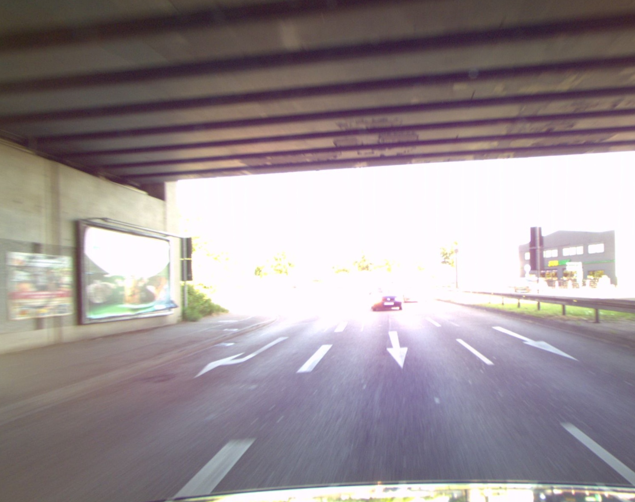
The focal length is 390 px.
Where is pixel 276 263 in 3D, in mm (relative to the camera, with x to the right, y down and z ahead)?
(-6407, 2633, 75306)

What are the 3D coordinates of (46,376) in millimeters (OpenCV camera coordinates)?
(-4590, 2276, 7923)

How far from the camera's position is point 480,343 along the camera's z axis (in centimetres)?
891

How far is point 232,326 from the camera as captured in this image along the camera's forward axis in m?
15.3

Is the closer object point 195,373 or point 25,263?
point 195,373

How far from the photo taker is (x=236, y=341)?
1274 cm

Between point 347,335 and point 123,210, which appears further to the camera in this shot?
point 123,210

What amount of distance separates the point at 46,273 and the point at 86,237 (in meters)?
1.49

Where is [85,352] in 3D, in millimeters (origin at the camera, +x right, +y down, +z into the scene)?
(-5247, 2465, 10459)

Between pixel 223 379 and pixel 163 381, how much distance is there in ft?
3.77

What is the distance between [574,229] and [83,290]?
178 ft

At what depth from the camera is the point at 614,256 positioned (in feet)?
134

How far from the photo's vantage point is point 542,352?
23.9 feet

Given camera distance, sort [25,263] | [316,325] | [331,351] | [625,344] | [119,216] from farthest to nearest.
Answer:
1. [316,325]
2. [119,216]
3. [25,263]
4. [331,351]
5. [625,344]

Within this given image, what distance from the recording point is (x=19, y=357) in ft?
32.8

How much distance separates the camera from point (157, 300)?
1452cm

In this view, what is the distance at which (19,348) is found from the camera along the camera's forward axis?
395 inches

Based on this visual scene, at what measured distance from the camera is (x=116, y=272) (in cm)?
1291

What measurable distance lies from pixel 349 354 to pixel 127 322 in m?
7.51

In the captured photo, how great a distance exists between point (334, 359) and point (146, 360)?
13.1 ft

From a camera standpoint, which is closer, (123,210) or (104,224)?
(104,224)

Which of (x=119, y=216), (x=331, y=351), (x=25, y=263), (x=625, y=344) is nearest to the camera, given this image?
(x=625, y=344)

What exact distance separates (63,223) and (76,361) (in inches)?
151
